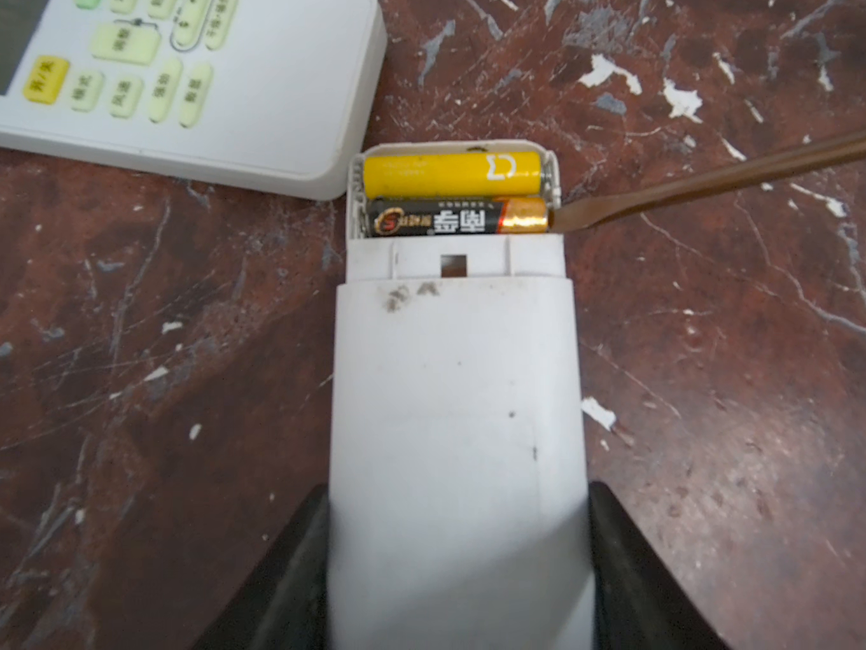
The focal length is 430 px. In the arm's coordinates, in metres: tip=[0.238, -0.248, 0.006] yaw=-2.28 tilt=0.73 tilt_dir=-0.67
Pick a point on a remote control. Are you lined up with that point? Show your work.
Remote control: pixel (457, 416)
Where the gripper would land, going straight down: (462, 514)
Gap right in the image ≈ -0.001 m
Gap up in the image ≈ 0.019 m
Image right, in the arm's axes = (cos(yaw), sin(yaw)) = (cos(-2.28), sin(-2.28)) = (-0.651, -0.759)
Image up, in the arm's axes = (-sin(yaw), cos(yaw)) = (0.759, -0.651)
Move = gap right × image right + gap up × image up = -0.001 × (-0.651, -0.759) + 0.019 × (0.759, -0.651) = (0.015, -0.012) m
Target = tip + move = (0.238, -0.248) + (0.015, -0.012) = (0.253, -0.260) m
Length of the move = √(0.015² + (-0.012)²) = 0.019 m
Lined up (within 0.02 m)? 0.019 < 0.02, so yes
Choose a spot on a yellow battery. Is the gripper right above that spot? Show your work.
Yellow battery: pixel (511, 170)
Where the gripper would land, going straight down: (462, 514)
Gap right in the image ≈ 0.012 m
Gap up in the image ≈ 0.071 m
Image right, in the arm's axes = (cos(yaw), sin(yaw)) = (cos(-2.28), sin(-2.28)) = (-0.651, -0.759)
Image up, in the arm's axes = (-sin(yaw), cos(yaw)) = (0.759, -0.651)
Move = gap right × image right + gap up × image up = 0.012 × (-0.651, -0.759) + 0.071 × (0.759, -0.651) = (0.046, -0.055) m
Target = tip + move = (0.238, -0.248) + (0.046, -0.055) = (0.284, -0.303) m
Length of the move = √(0.046² + (-0.055)²) = 0.072 m
Lined up (within 0.02 m)? 0.072 ≥ 0.02, so no
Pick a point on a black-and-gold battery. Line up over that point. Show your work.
Black-and-gold battery: pixel (457, 218)
Where the gripper would land, going straight down: (462, 514)
Gap right in the image ≈ -0.001 m
Gap up in the image ≈ 0.060 m
Image right, in the arm's axes = (cos(yaw), sin(yaw)) = (cos(-2.28), sin(-2.28)) = (-0.651, -0.759)
Image up, in the arm's axes = (-sin(yaw), cos(yaw)) = (0.759, -0.651)
Move = gap right × image right + gap up × image up = -0.001 × (-0.651, -0.759) + 0.060 × (0.759, -0.651) = (0.046, -0.038) m
Target = tip + move = (0.238, -0.248) + (0.046, -0.038) = (0.284, -0.286) m
Length of the move = √(0.046² + (-0.038)²) = 0.060 m
Lined up to begin with (within 0.02 m)? 0.060 ≥ 0.02, so no
